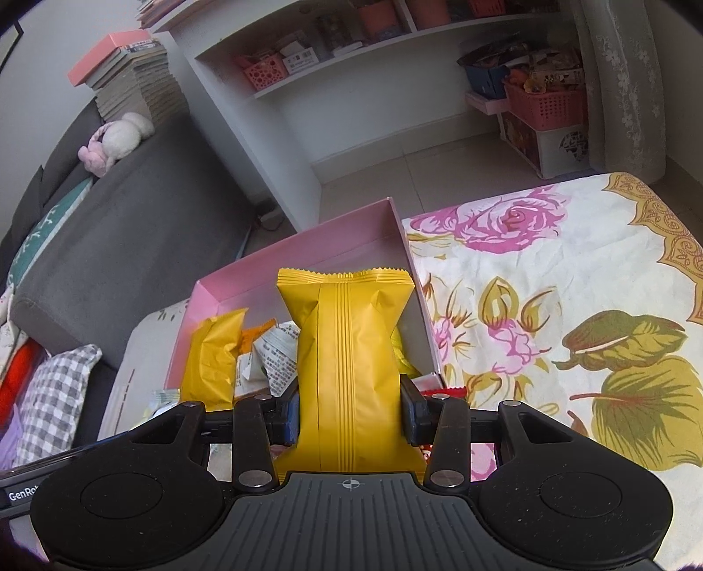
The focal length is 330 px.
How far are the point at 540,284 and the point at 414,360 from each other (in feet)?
0.404

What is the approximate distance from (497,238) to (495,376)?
5.43 inches

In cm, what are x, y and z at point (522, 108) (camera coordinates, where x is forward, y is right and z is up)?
(67.3, 45.2, 51.8)

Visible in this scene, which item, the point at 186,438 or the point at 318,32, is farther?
the point at 318,32

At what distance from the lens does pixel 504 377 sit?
0.674 feet

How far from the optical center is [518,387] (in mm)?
196

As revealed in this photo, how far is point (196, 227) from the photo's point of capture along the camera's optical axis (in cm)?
81.2

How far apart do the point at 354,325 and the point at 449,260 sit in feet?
0.628

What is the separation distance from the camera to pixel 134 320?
565mm

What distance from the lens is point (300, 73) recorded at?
726 millimetres

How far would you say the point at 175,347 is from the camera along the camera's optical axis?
1.000ft

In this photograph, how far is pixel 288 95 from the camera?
91.3 cm

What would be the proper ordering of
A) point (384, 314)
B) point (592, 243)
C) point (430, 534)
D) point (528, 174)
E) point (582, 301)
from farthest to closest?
1. point (528, 174)
2. point (592, 243)
3. point (582, 301)
4. point (384, 314)
5. point (430, 534)

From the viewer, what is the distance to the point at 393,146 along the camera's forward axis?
1073 mm

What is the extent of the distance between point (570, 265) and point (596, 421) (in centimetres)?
13.5

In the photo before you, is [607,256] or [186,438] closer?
[186,438]

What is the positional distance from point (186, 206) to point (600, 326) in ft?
2.983

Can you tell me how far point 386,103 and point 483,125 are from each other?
358 mm

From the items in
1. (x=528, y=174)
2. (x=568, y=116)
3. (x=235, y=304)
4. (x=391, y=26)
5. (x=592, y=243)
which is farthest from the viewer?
(x=528, y=174)

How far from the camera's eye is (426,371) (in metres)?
0.203

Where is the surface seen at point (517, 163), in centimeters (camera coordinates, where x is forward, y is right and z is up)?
(85.0, 50.9, 43.2)

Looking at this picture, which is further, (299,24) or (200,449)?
(299,24)

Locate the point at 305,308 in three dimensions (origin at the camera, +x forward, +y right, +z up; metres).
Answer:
(0.134, -0.019, -0.002)
